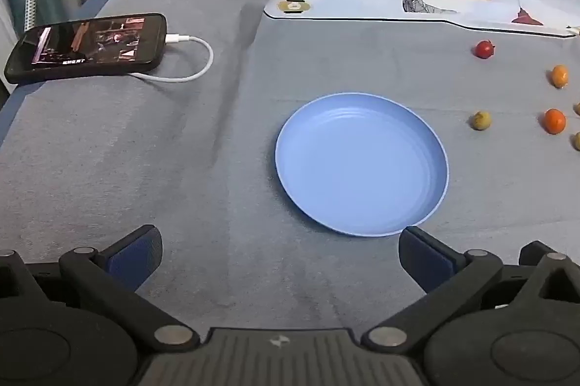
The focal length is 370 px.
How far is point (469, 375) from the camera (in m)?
0.045
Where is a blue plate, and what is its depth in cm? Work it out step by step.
Location: (362, 165)
Opposite edges: (283, 125), (439, 203)
Size in pixels = √((439 − 283)² + (203 − 125)²) = 174 px
True size ≈ 19.6 cm
Distance = focal length × true size ÷ size in pixels = 370 × 19.6 ÷ 174 = 41.7 cm
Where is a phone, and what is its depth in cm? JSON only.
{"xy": [125, 44], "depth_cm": 30.2}
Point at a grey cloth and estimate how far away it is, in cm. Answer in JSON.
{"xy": [101, 156], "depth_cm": 25.0}
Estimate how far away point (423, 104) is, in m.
0.482
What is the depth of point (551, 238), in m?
0.339
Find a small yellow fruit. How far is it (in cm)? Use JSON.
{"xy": [482, 119], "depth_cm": 44.1}
